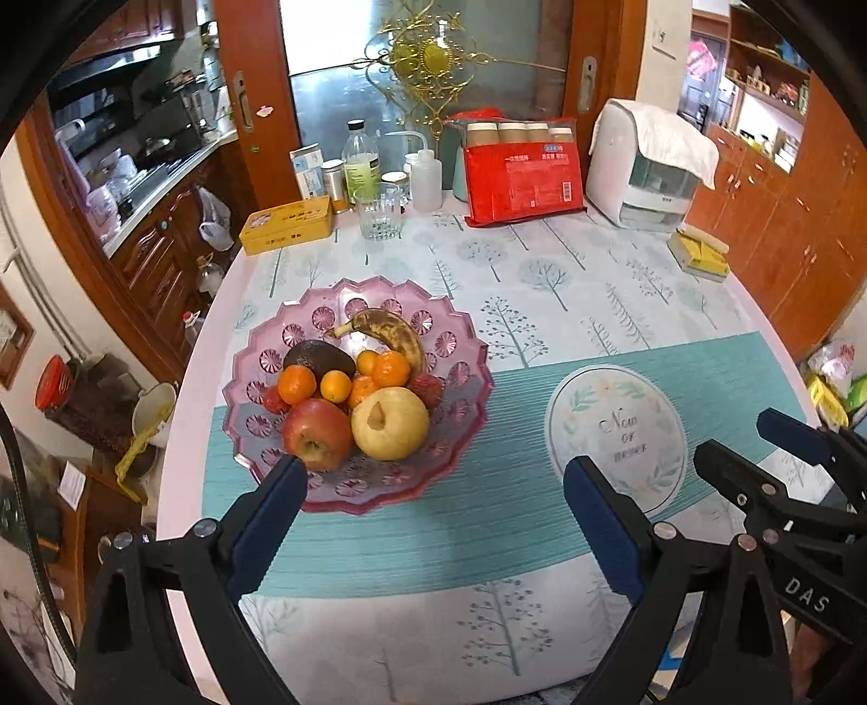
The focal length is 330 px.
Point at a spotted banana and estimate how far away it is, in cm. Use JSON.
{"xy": [396, 331], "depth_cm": 36.5}
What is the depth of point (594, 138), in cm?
56.7
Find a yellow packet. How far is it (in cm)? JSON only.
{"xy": [699, 252], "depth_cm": 50.5}
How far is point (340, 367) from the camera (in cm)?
35.4
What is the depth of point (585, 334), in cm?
43.4
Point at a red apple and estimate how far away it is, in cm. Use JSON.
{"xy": [317, 434], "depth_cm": 27.3}
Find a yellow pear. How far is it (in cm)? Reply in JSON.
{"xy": [390, 423], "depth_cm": 28.4}
